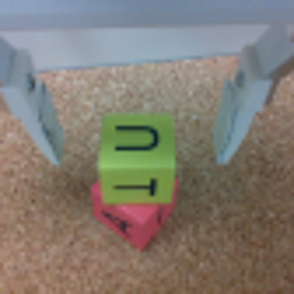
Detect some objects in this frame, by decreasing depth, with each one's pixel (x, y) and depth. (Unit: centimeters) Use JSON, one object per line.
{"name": "red letter cube", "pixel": [134, 222], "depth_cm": 18.6}
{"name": "green letter cube", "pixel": [138, 152], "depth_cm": 16.5}

